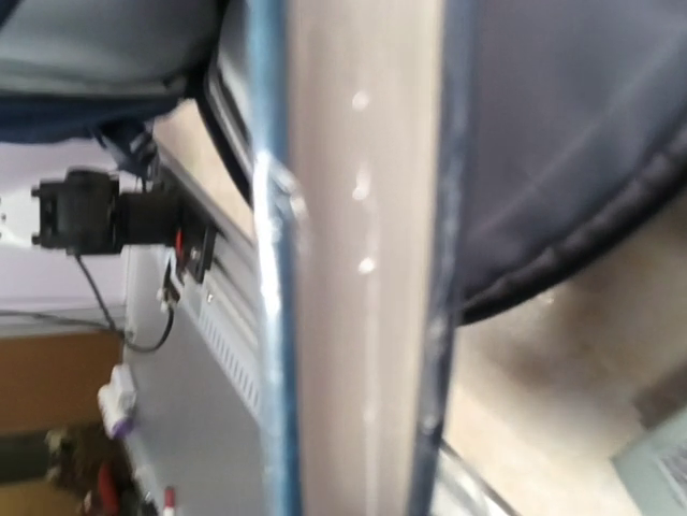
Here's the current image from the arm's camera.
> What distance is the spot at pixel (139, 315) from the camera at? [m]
0.781 m.
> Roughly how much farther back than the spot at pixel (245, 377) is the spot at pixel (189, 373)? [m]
0.127 m.
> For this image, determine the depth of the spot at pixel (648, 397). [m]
0.179 m.
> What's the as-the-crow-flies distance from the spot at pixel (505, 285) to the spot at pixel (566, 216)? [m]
0.041 m.
